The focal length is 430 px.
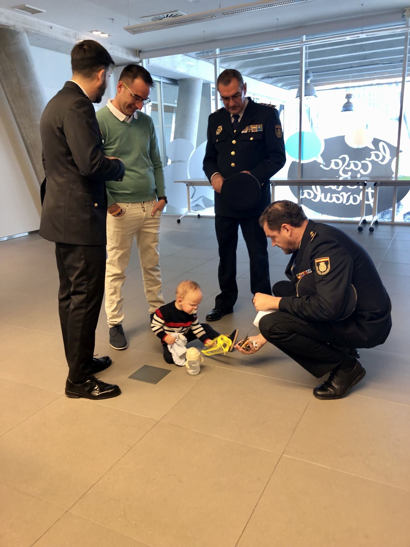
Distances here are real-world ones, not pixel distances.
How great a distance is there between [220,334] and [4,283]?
8.31ft

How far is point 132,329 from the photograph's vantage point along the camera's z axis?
2936 millimetres

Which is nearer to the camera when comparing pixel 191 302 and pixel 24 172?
pixel 191 302

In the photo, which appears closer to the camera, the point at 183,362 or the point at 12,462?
the point at 12,462

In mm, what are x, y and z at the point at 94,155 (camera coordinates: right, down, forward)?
(-459, -492, 1791)

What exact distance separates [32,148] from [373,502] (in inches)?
240

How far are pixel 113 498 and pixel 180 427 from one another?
1.44 ft

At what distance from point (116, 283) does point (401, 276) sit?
2635 mm

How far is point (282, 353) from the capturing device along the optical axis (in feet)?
8.35

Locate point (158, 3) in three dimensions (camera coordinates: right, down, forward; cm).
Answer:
(-59, -341, 545)

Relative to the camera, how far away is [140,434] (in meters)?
1.82

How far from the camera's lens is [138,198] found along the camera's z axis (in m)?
2.60

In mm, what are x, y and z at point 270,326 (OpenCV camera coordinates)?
(313, 250, 2043)

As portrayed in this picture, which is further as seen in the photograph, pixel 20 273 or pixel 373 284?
pixel 20 273

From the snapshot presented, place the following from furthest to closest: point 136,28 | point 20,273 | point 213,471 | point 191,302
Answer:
point 136,28
point 20,273
point 191,302
point 213,471

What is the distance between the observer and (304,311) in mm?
1921

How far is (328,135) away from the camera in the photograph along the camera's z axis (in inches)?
280

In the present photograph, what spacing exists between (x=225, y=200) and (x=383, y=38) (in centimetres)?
516

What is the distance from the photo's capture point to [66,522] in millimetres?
1404

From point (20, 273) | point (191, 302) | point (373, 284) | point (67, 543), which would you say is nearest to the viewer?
point (67, 543)

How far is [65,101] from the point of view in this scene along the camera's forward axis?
1.79m

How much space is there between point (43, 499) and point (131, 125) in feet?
6.35

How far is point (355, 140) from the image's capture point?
6.91 metres
